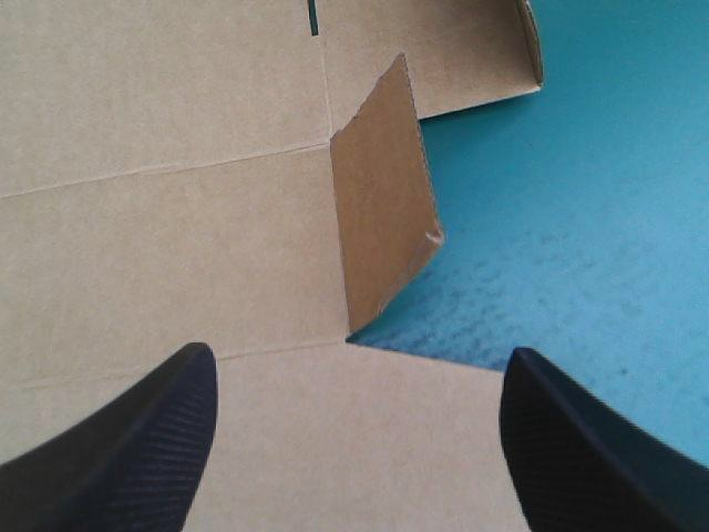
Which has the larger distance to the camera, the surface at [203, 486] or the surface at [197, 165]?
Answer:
The surface at [197, 165].
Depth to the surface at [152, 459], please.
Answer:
Approximately 8.8 centimeters.
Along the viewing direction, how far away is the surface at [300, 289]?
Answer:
Approximately 25.2 centimeters.
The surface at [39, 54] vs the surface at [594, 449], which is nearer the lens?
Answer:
The surface at [594, 449].
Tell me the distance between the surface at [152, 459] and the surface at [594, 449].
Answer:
Approximately 6.8 centimeters.
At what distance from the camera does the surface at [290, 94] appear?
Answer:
Approximately 28.2 centimeters.
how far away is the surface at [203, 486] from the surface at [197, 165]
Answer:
Approximately 14.9 centimeters.
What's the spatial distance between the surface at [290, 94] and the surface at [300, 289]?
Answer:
Approximately 10.3 centimeters.
